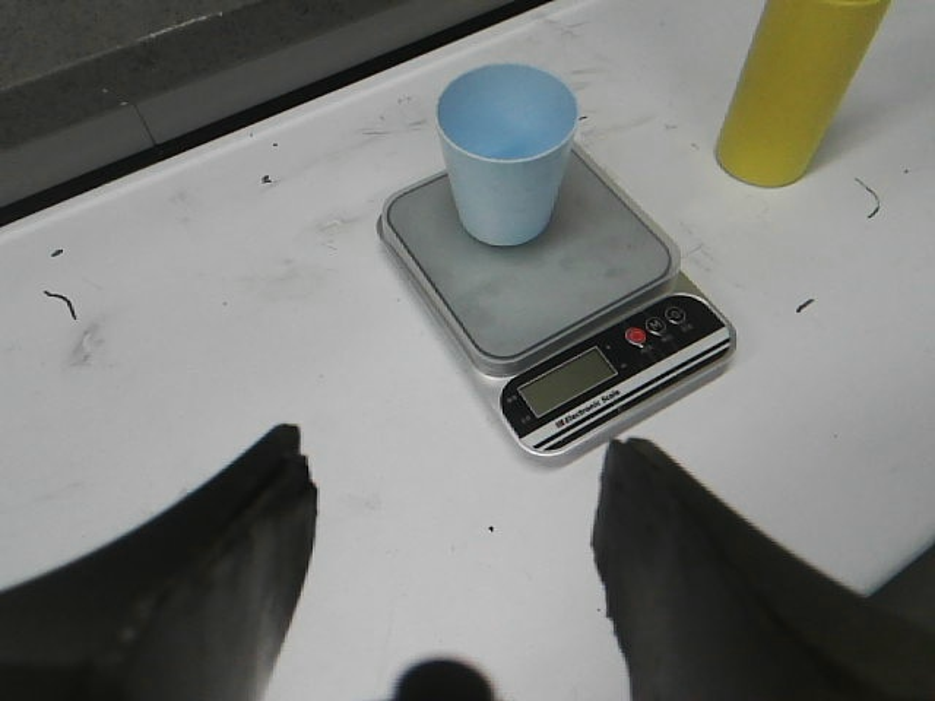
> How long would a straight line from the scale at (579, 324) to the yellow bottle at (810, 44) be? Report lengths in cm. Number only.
20.4
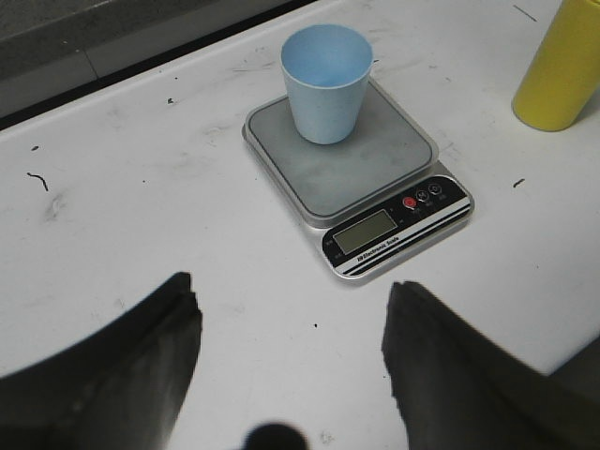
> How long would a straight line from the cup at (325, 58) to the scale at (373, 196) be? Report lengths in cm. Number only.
12.8
